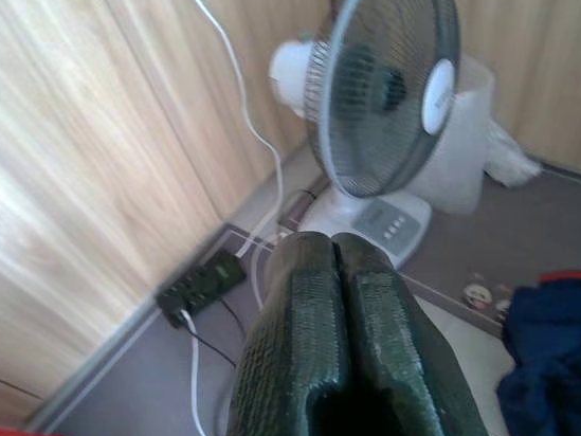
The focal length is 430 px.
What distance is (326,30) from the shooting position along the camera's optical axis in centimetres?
52.3

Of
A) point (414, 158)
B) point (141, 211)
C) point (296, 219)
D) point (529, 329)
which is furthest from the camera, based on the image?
point (296, 219)

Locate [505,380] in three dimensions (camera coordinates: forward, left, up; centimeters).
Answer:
(48.0, -24.5, -18.5)

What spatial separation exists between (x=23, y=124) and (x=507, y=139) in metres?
0.94

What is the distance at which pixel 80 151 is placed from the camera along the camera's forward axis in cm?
71.5

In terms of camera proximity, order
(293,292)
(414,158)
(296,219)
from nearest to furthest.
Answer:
1. (293,292)
2. (414,158)
3. (296,219)

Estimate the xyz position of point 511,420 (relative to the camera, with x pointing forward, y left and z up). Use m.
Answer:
(0.462, -0.243, -0.223)

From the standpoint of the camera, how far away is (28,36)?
0.59m

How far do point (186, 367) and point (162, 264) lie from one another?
0.771 feet

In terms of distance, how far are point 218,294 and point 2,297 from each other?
0.39 m

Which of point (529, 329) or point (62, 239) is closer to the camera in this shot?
point (529, 329)

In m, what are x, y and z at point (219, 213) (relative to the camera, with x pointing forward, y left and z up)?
(1.048, 0.170, 0.012)

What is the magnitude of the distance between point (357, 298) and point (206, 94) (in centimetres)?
86.3

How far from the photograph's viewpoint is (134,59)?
0.72 metres

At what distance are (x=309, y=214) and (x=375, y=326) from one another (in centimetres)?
93.8

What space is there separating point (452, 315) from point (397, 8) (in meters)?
0.56

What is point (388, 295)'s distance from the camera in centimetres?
6.6

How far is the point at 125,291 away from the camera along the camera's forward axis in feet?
3.00

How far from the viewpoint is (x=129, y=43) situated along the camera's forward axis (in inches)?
27.70

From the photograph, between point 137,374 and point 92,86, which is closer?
point 92,86

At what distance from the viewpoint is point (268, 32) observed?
930mm

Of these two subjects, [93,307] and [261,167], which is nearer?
[93,307]

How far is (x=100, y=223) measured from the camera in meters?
0.80
